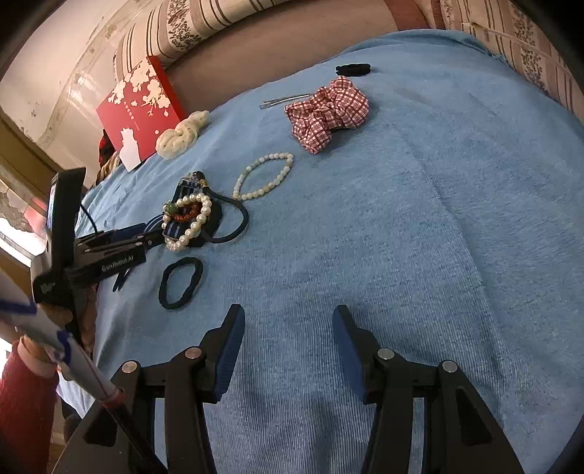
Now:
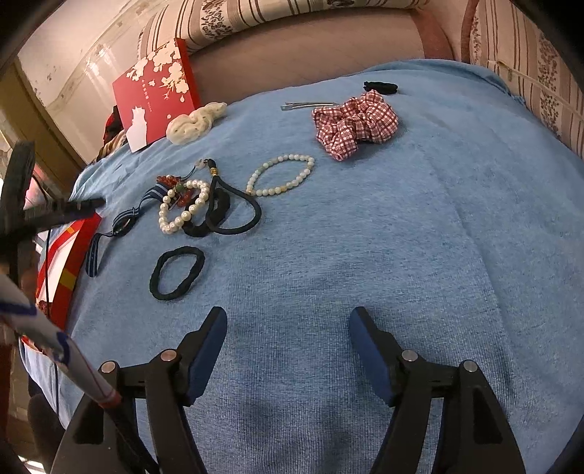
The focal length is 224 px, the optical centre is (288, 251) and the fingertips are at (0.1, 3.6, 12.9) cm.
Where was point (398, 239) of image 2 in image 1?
[375, 224]
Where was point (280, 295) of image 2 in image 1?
[268, 292]
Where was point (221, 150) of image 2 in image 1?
[208, 159]
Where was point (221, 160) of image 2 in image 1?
[209, 169]
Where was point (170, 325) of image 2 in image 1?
[180, 330]
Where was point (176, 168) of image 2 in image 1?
[169, 183]
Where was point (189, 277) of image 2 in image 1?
[191, 285]
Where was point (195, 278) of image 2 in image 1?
[196, 285]
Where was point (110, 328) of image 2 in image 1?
[129, 340]
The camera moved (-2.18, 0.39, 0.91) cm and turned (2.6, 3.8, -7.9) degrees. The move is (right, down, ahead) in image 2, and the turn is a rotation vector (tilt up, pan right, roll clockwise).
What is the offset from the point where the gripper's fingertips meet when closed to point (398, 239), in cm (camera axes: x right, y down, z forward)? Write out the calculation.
Same point in image 1: (375, 224)
Lens distortion: too large to triangulate
Depth by eye ≈ 12.9 cm
Right of the camera ≈ 6.9 cm
Down from the camera ≈ -0.7 cm
From the fingertips = (right, down, depth) - fingertips = (6.9, -0.7, 12.9) - (0.1, 3.6, 12.9) = (6.8, -4.3, 0.0) cm
Between the fingers? no
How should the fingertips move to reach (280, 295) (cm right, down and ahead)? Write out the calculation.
Same point in image 1: (268, 292)
Lens distortion: small
Corrected for the turn = (268, 292) rotated by (-2.6, -3.8, 7.9) degrees = (246, 299)
Shift in x = 246 - 280 = -34 px
Pixels from centre = 246 - 288 = -42 px
Depth = (focal length · move right - pixels from centre · move ahead) / shift = (224 · (-2.18) - (-42) · 0.91) / (-34) = (-488.32 - (-38.22)) / (-34) = -450.1 / (-34) = 13.2 cm
Right of the camera = (x - centre x) · depth / focal length = (280 - 288) · 13.2 / 224 = -0.5 cm
Down from the camera = (y - centre y) · depth / focal length = (295 - 251) · 13.2 / 224 = 2.6 cm
From the fingertips = (right, down, depth) - fingertips = (-0.5, 2.6, 13.2) - (0.1, 3.6, 12.9) = (-0.6, -1.0, 0.3) cm
Between the fingers? maybe
